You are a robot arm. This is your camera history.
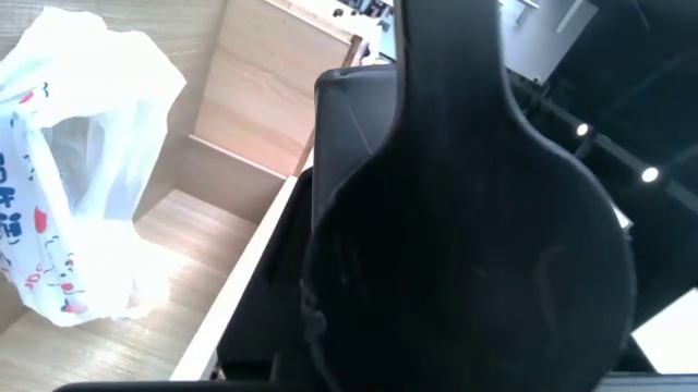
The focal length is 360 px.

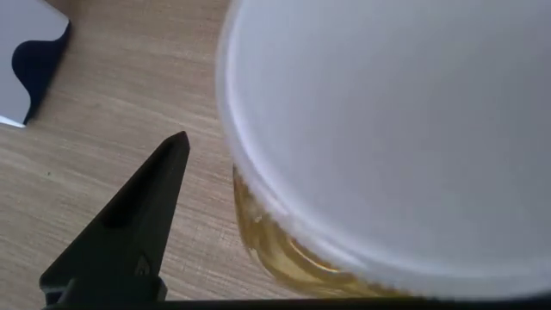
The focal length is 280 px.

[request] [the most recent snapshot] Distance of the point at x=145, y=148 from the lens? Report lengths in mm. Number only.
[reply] 224
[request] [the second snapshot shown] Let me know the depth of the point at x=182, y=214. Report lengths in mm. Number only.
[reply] 206
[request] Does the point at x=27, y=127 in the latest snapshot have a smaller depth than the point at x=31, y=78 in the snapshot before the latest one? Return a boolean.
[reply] True
